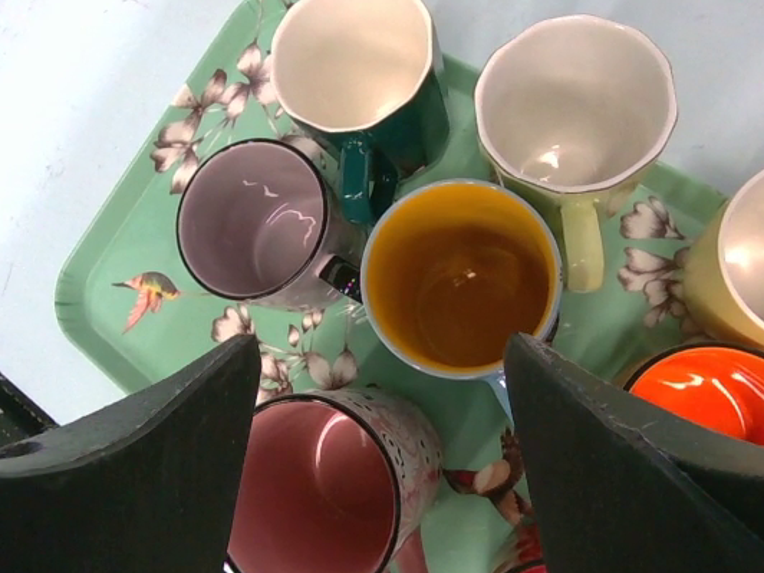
How much more forward travel do the fingers need to be level with the mauve mug at (259, 227) in centimeters?
18.5

Fingertips to the pink mug at (339, 486): how far in centimeters?
21.8

I need to line up with the pale yellow mug at (760, 285). How far sideways in centimeters? Count left as positive.
-20.7

Is it a move to the right to line the TCP up with the mauve mug at (259, 227)?
No.

Check whether the tray at (125, 257) sits less than 60 cm away from the jaw tips.
Yes.

Is the pale yellow mug at (760, 285) still farther away than 6 cm along the line the tool tip is pointing?
Yes.

